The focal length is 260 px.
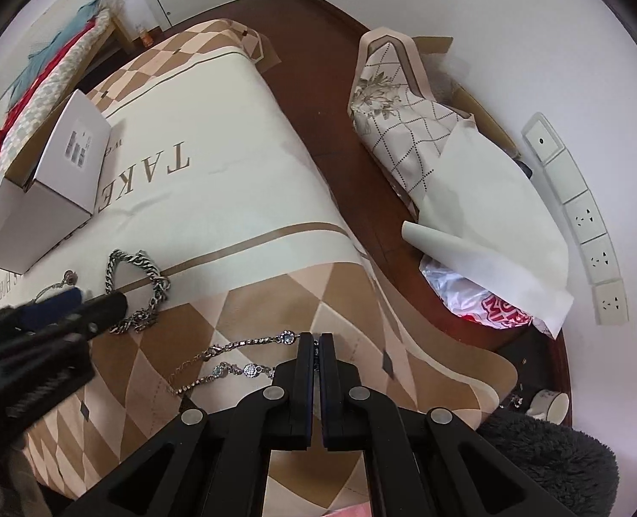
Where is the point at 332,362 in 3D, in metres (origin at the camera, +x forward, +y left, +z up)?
(0.096, -0.005, -0.040)

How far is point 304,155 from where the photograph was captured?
0.173 meters

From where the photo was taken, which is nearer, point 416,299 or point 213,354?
point 213,354

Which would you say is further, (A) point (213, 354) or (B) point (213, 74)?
(B) point (213, 74)

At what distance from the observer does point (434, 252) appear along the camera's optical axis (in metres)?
0.426

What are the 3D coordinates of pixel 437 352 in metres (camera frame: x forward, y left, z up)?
(0.187, -0.096, -0.074)

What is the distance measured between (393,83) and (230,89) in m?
0.427

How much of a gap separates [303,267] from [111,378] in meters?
0.157

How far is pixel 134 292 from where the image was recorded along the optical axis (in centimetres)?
14.1

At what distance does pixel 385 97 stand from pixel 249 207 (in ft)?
1.556

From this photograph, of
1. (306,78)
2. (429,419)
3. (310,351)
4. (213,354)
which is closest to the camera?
(429,419)

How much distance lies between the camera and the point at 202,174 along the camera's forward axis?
0.159 metres

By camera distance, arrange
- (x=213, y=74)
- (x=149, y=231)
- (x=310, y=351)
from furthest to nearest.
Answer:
(x=213, y=74) → (x=149, y=231) → (x=310, y=351)

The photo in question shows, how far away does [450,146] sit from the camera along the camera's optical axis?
42.2cm

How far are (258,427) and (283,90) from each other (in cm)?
94.6

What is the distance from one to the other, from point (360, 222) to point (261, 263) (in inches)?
18.88

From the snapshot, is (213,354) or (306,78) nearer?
(213,354)

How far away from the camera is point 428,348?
0.631 ft

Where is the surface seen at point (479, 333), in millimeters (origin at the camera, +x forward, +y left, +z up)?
(491, -360, -162)

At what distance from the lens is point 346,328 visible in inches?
5.04

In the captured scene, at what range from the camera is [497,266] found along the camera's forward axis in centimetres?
35.3

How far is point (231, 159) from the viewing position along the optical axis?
0.160 metres

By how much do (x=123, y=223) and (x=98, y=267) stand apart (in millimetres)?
40
